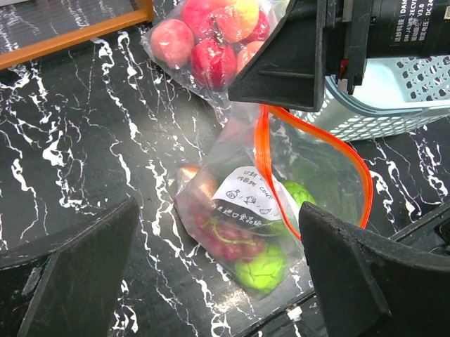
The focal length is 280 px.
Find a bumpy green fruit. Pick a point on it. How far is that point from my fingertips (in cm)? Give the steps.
Where the fingertips would meet: at (216, 205), depth ~ 14.9 cm
Bumpy green fruit: at (261, 274), depth ~ 34.4 cm
Ahead = object depth - fingertip depth = 34.4 - 14.9 = 19.5 cm
Right of the fingertips ~ 5.4 cm
Down from the fingertips ~ 11.1 cm
Straight-line distance = sqrt(ahead**2 + right**2 + down**2) = sqrt(19.5**2 + 5.4**2 + 11.1**2) = 23.1 cm
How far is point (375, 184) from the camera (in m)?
0.475
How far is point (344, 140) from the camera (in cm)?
47.2
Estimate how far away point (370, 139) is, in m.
0.498
